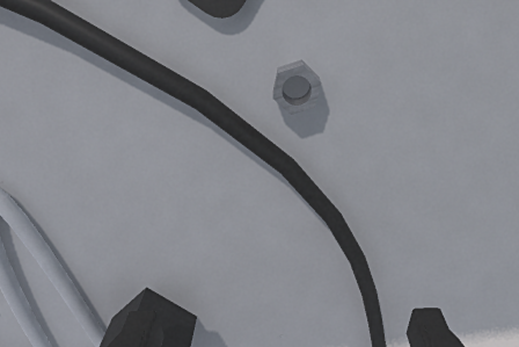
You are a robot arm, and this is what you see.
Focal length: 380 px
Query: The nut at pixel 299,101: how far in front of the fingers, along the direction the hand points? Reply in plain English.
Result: Moving straight along its axis, the tool tip reaches the level of the nut at pixel 299,101 after 0.9 in.
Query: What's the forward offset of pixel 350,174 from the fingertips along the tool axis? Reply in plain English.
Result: The along-axis distance from the fingertips to pixel 350,174 works out to 1.1 in.
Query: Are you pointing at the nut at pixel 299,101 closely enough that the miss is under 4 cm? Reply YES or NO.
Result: NO.
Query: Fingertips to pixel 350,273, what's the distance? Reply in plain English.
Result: The distance from the fingertips to pixel 350,273 is 1.5 in.
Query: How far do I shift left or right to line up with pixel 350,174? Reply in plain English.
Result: The side offset from the fingertips to pixel 350,174 works out to 0.9 in right.
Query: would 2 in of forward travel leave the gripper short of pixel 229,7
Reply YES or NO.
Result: NO.
